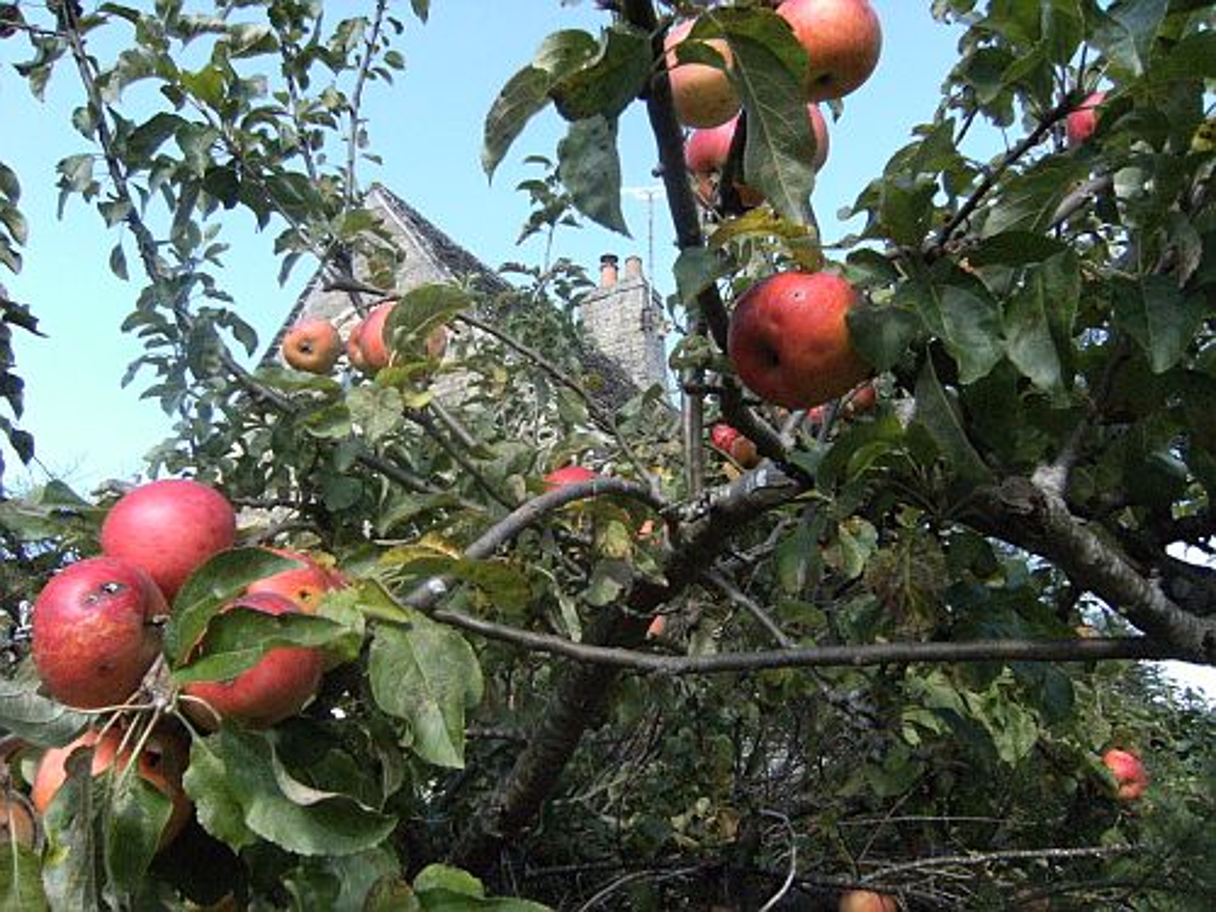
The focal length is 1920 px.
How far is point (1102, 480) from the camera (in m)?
1.085
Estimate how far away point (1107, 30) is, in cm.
90.7
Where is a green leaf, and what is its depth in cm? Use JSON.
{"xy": [273, 801], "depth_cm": 85.5}
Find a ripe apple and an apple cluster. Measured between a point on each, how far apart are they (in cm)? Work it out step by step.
Ripe apple: pixel (96, 631), depth ≈ 89.7 cm
Apple cluster: pixel (130, 640), depth ≈ 90.9 cm
Gap across the image ≈ 1.4 cm
Depth gap = 90.9 - 89.7 = 1.2 cm
Straight-line distance = sqrt(gap across the image^2 + depth gap^2) = sqrt(1.4^2 + 1.2^2) = 1.8 cm
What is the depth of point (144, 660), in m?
0.921
